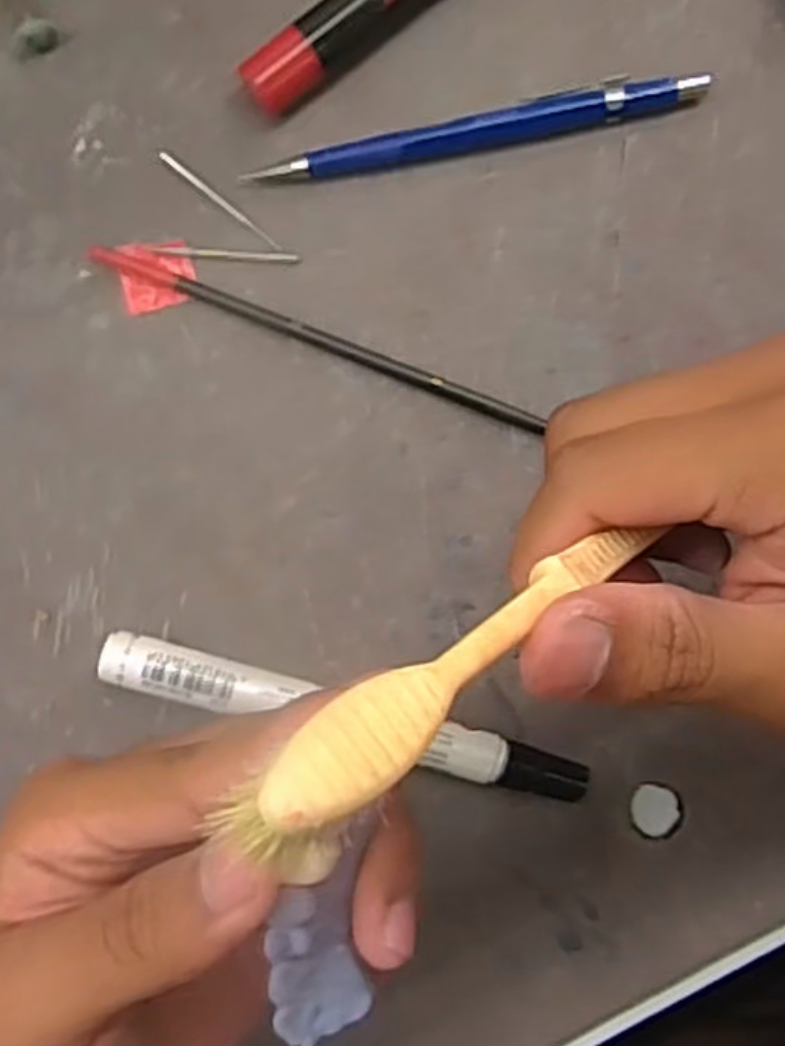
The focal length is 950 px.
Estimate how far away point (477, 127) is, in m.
0.277
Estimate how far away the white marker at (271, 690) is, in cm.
28.2
